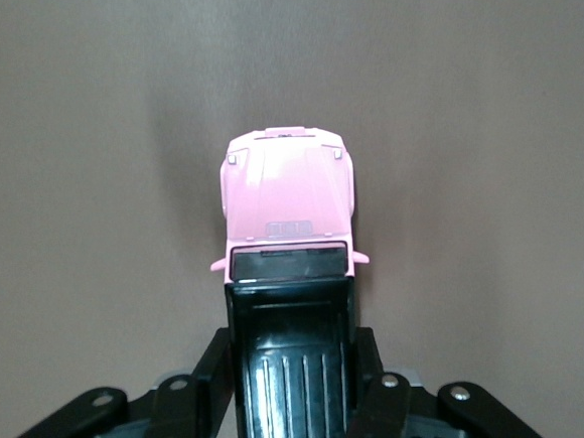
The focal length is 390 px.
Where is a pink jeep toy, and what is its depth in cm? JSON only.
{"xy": [287, 204], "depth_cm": 14.9}
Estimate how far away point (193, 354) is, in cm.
17.9
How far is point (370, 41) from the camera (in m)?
0.166
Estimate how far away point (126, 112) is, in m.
0.164
